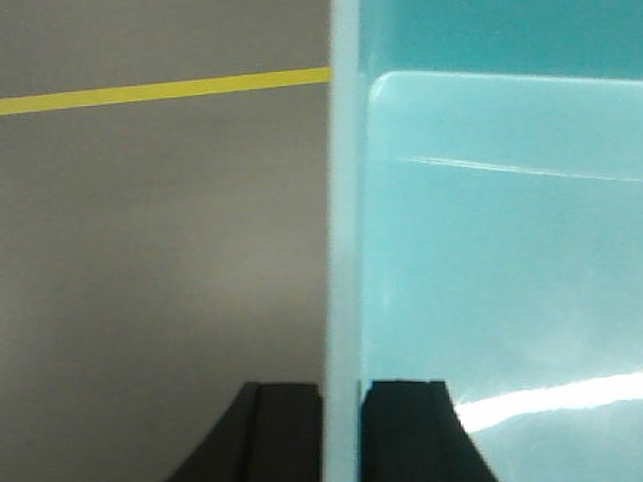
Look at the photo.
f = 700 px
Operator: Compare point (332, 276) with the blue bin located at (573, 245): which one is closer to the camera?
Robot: point (332, 276)
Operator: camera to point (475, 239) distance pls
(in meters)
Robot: roughly 0.206 meters
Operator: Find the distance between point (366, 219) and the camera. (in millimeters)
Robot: roughly 207 millimeters
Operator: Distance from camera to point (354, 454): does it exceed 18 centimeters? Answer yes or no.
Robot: no
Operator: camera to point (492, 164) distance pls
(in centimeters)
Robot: roughly 21.3 centimeters
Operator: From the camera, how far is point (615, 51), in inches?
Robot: roughly 8.3 inches
